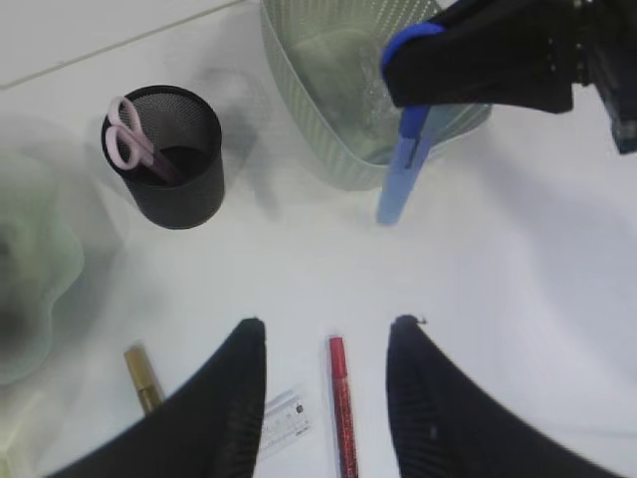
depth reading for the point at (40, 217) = 41 cm
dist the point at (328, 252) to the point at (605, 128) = 35 cm
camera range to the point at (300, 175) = 49 cm
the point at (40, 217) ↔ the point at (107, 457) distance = 40 cm
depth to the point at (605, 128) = 55 cm
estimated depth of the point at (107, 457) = 7 cm
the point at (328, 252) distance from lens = 46 cm
